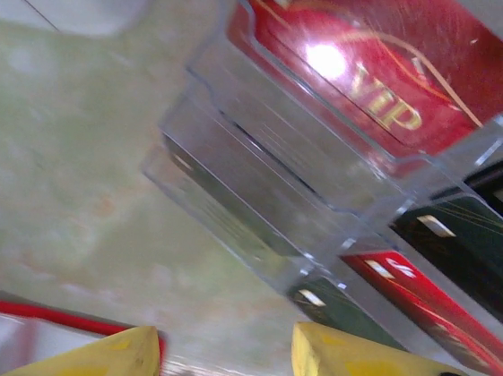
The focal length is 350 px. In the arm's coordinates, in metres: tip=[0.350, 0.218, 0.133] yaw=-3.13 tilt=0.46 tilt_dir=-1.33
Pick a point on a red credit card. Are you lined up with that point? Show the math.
Red credit card: at (390, 273)
Spot straight below the gripper: (246, 266)
Error right in the image ~ 0.067 m
Error up in the image ~ 0.004 m
Image right, in the arm's axes = (cos(yaw), sin(yaw)) = (cos(-3.13), sin(-3.13)) = (-1.000, -0.012)
Image up, in the arm's axes = (-sin(yaw), cos(yaw)) = (0.012, -1.000)
Move = error right * image right + error up * image up = 0.067 * (-1.000, -0.012) + 0.004 * (0.012, -1.000) = (-0.067, -0.005) m
New position = tip + move = (0.350, 0.218) + (-0.067, -0.005) = (0.283, 0.213) m
Distance to move = sqrt((-0.067)**2 + (-0.005)**2) = 0.067 m
Lined up (within 0.02 m)? 0.067 >= 0.02, so no
